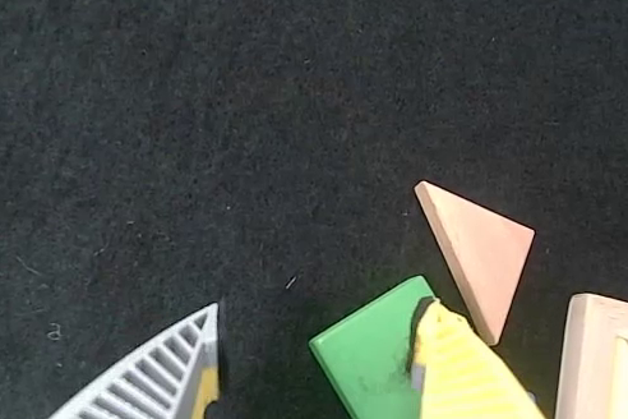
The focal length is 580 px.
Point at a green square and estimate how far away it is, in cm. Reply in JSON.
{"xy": [363, 362], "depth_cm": 15.1}
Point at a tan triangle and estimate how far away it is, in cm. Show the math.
Pixel: (479, 254)
Edge pixels: (449, 267), (531, 230)
Size in the image = √((531 - 449)² + (267 - 230)²) = 90 px
Actual size ≈ 2.6 cm
Distance = focal length × actual size / size in the image = 580 × 2.6 / 90 = 16.8 cm
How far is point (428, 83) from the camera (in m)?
0.176
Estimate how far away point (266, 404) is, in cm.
15.3
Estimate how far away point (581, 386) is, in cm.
15.5
